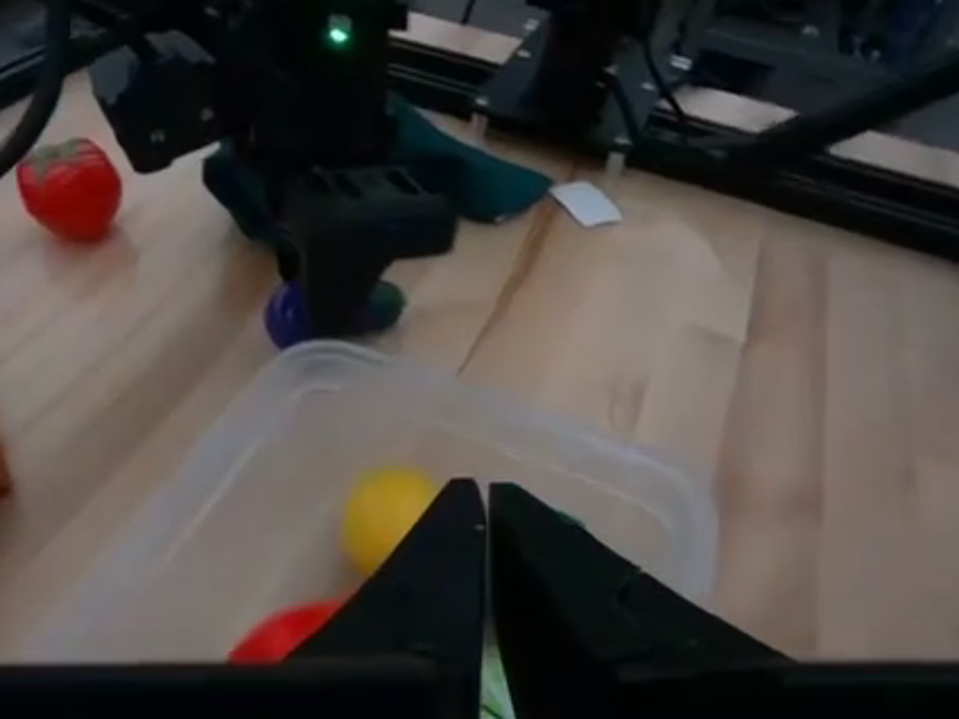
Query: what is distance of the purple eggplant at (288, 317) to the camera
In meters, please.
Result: 0.363 m
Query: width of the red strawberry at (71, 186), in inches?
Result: 2.1 in
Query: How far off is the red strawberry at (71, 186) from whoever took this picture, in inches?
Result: 15.7 in
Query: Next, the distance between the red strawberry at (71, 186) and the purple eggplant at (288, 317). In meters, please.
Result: 0.151 m
